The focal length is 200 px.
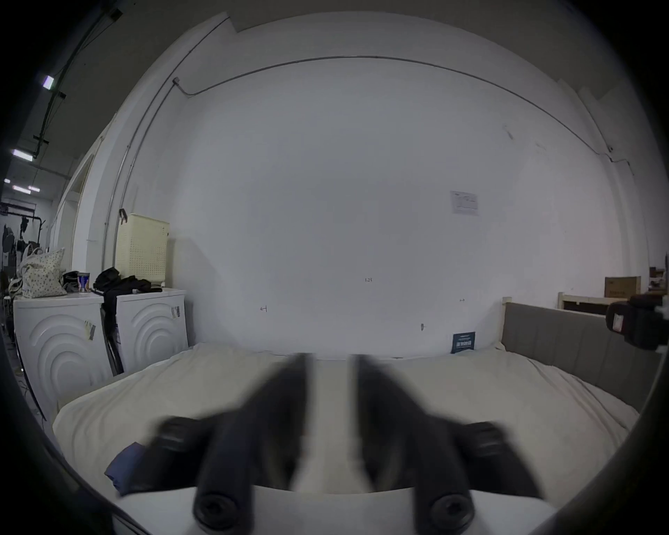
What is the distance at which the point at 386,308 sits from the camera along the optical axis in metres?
1.12

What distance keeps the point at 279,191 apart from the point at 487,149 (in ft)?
5.43

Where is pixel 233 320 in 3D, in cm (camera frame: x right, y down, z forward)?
(-69.0, 35.0, 120.6)

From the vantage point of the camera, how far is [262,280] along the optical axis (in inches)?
47.18

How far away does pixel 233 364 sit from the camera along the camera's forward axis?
0.84 m

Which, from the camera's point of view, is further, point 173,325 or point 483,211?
point 483,211

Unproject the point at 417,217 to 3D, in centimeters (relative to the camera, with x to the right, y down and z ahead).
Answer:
(50.8, -31.7, 112.8)

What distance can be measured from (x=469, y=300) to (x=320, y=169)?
1.29 meters

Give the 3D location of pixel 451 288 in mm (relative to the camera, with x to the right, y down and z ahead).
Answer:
(718, 123, 1091)

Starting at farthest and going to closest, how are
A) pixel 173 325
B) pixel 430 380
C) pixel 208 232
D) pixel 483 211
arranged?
1. pixel 208 232
2. pixel 483 211
3. pixel 173 325
4. pixel 430 380

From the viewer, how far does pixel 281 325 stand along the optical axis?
3.840ft

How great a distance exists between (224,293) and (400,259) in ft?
3.83

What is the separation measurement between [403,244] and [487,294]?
684 millimetres

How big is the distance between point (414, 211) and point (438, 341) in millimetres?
820

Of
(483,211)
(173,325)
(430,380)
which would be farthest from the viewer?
(483,211)

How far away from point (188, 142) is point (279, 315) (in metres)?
1.88

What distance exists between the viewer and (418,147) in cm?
113.9

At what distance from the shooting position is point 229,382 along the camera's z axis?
67.6 centimetres

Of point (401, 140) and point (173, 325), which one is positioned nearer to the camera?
point (173, 325)

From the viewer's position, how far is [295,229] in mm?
1192

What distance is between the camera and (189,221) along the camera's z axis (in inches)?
50.30

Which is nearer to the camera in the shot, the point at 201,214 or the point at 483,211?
the point at 483,211

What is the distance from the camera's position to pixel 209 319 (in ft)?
4.03
